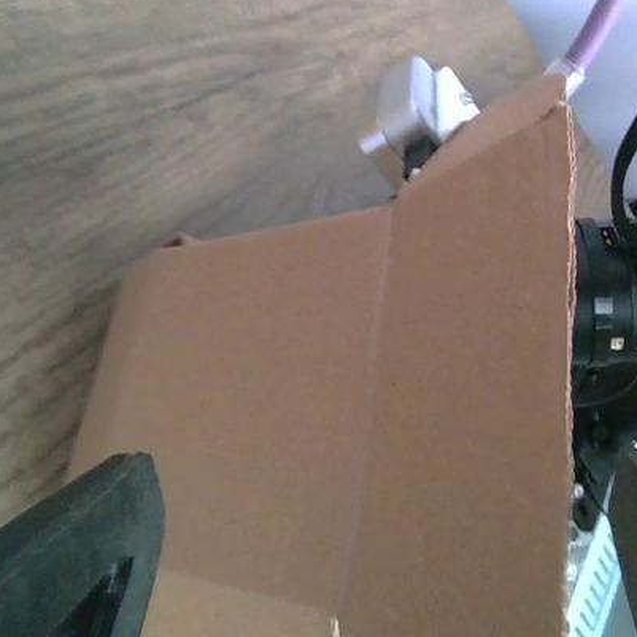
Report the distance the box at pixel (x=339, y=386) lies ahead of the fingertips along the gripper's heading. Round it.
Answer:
0.06 meters more.
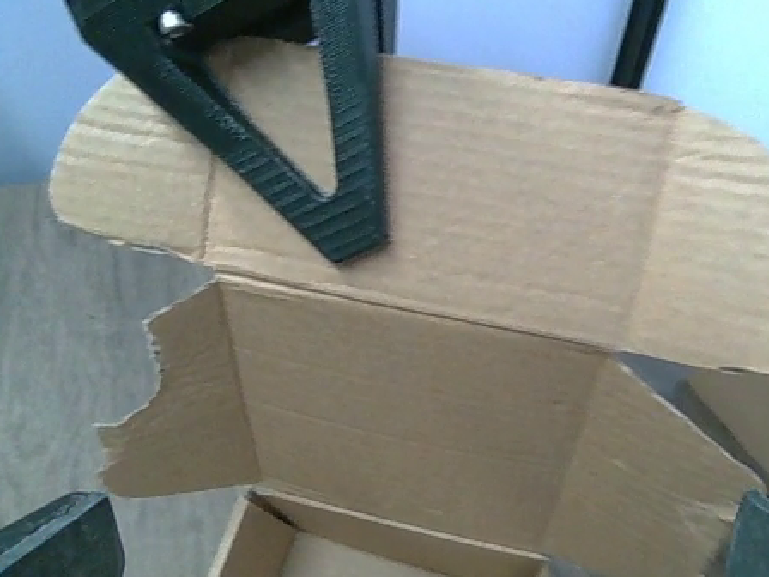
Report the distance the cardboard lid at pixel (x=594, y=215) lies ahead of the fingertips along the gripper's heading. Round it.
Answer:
0.07 meters more.
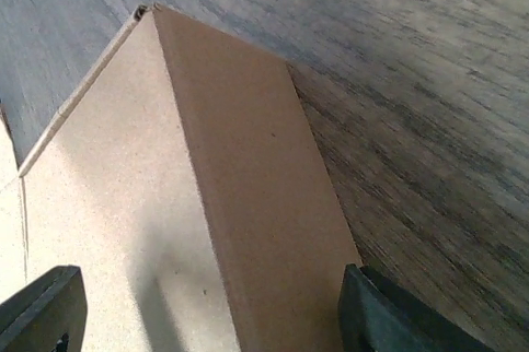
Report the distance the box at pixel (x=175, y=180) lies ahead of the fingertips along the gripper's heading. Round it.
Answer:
0.01 meters more.
